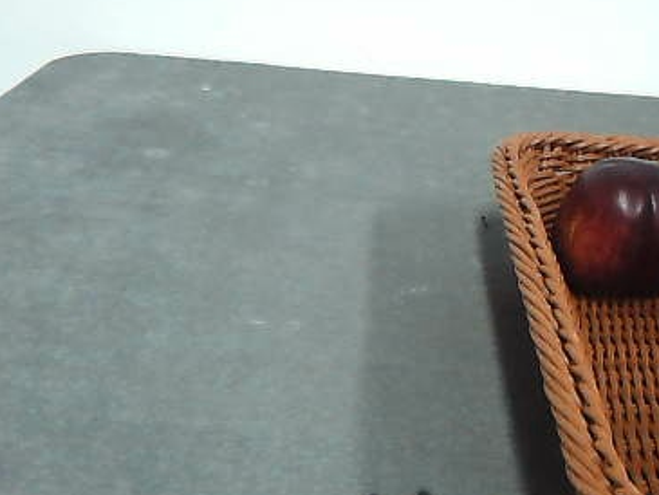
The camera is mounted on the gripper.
Is the gap between the camera and the spot at pixel x=185, y=214 smaller than 100 centimeters?
=> Yep.
From where the camera sits, does the spot at pixel x=230, y=450 lie nearer than the spot at pixel x=183, y=308?
=> Yep.
What depth would a depth sensor at the camera report for the spot at pixel x=324, y=85 (centimetres)?
=> 69.1
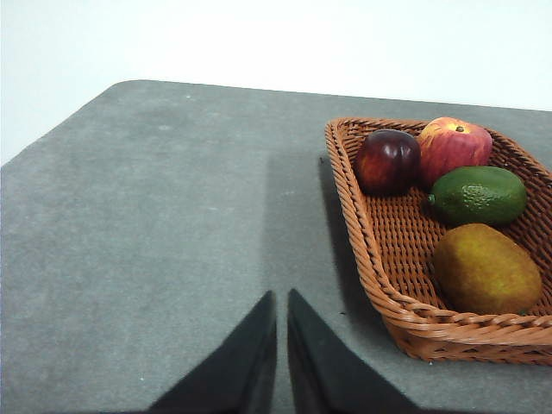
Is the gap between the camera and the green fruit seen at x=479, y=195 smaller than 22 centimeters?
=> Nope.
From where the camera sits, does the dark purple fruit seen at x=387, y=160 lie nearer than the tan fruit seen at x=487, y=270?
=> Nope.
What depth would a depth sensor at the camera report for the spot at pixel x=27, y=18 (centimetres)?
=> 63.4
